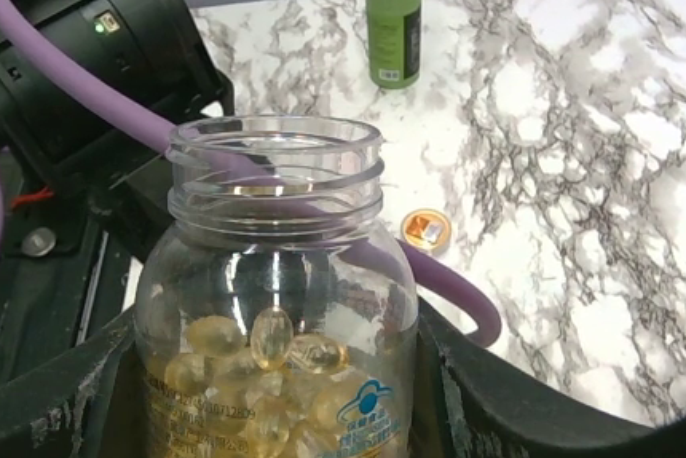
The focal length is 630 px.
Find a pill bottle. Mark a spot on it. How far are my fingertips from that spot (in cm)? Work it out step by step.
Where the fingertips would meet: pixel (283, 306), depth: about 14.9 cm
Pill bottle: pixel (278, 300), depth: about 9.1 cm
Ahead = object depth - fingertip depth = 9.1 - 14.9 = -5.8 cm
Right of the fingertips: about 0.2 cm
Down from the fingertips: about -0.8 cm
Total distance = sqrt(ahead^2 + right^2 + down^2) = sqrt((-5.8)^2 + 0.2^2 + (-0.8)^2) = 5.9 cm
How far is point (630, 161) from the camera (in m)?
0.525
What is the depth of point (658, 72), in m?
0.584
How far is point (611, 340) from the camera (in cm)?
43.2
